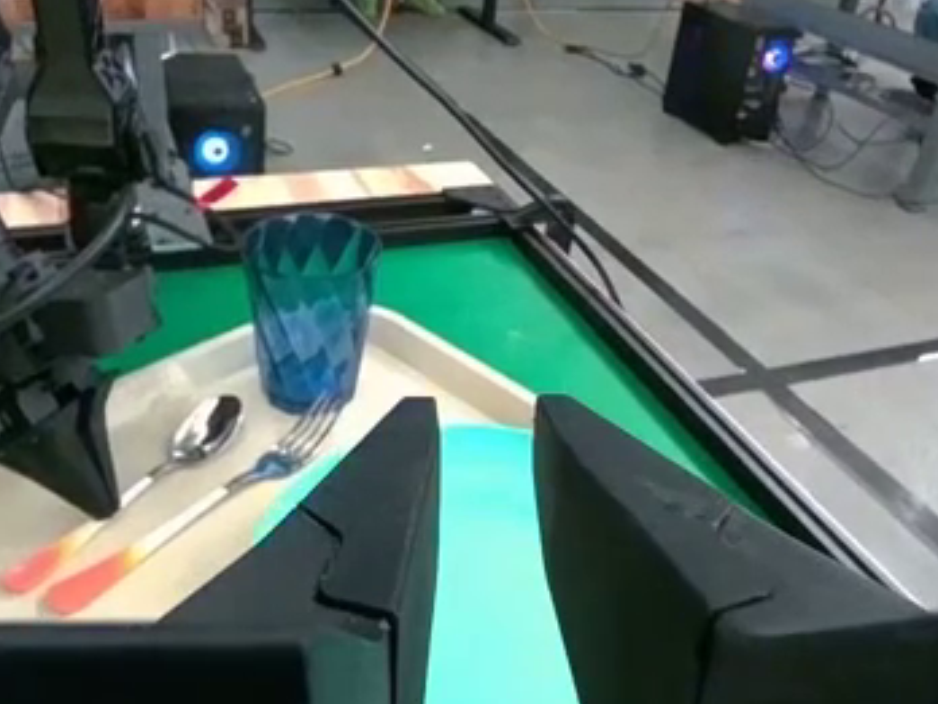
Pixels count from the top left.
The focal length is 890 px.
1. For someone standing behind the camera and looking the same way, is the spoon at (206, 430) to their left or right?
Left
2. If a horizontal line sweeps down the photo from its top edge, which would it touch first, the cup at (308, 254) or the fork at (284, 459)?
The cup
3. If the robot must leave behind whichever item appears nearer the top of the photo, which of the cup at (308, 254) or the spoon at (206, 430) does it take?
The spoon
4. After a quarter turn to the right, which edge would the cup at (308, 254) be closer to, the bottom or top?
Top
